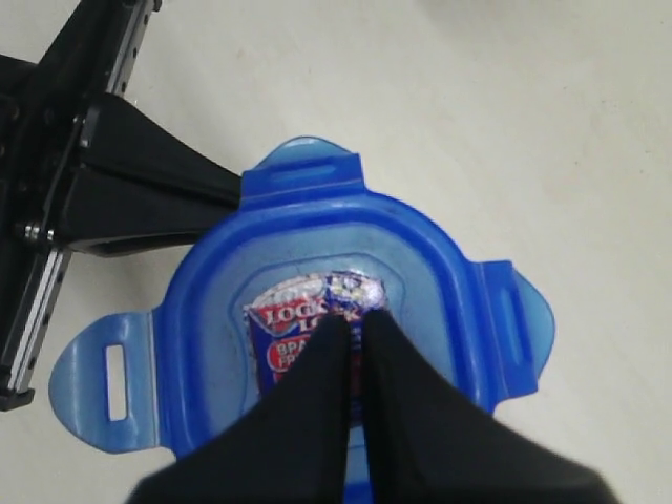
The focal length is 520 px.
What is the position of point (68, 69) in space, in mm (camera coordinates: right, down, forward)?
(-100, -61, 196)

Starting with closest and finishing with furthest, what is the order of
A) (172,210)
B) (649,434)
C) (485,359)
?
(485,359) → (172,210) → (649,434)

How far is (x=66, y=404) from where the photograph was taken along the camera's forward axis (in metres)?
0.144

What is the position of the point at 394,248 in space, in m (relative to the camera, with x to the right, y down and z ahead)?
(0.017, 0.005, 0.149)

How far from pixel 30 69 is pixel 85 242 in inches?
2.60

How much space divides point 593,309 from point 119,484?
0.954ft

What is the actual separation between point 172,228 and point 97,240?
0.028 metres

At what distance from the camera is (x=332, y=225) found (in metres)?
0.151

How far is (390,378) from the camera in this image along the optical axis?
85mm

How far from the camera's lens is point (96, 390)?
146 mm

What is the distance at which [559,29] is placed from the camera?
0.340 meters

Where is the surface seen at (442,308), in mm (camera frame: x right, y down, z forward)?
(30, 22, 145)

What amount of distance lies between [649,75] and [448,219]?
0.158 m

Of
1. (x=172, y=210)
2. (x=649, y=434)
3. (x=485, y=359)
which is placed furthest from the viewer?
(x=649, y=434)

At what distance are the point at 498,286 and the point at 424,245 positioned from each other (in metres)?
0.023

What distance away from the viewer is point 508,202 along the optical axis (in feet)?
1.050

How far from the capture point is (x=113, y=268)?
12.66 inches

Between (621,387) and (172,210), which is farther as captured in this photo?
(621,387)

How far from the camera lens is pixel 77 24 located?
0.674ft

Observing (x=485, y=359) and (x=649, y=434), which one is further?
(x=649, y=434)

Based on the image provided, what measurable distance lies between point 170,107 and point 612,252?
0.292 metres

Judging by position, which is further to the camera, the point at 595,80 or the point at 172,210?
the point at 595,80

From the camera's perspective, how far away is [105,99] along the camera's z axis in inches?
7.64
